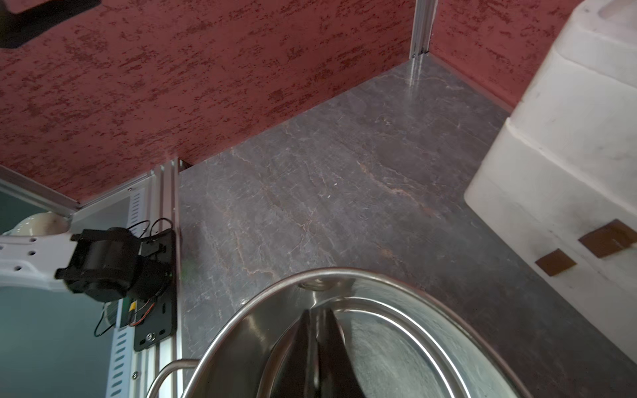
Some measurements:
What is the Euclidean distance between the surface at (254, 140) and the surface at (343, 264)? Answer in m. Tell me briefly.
roughly 0.370 m

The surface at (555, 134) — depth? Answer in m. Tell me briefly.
Depth: 0.212 m.

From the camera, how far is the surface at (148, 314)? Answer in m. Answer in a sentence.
The depth is 0.386 m.

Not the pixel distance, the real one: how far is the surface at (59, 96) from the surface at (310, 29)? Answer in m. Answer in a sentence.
They're about 0.512 m apart.

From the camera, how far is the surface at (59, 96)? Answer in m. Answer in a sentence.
The depth is 0.422 m.

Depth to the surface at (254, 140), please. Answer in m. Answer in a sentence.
Its depth is about 0.568 m.

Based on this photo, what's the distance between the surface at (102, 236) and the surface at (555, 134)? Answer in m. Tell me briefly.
About 0.552 m apart.

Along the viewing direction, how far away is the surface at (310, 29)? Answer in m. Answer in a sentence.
I'd estimate 0.502 m.

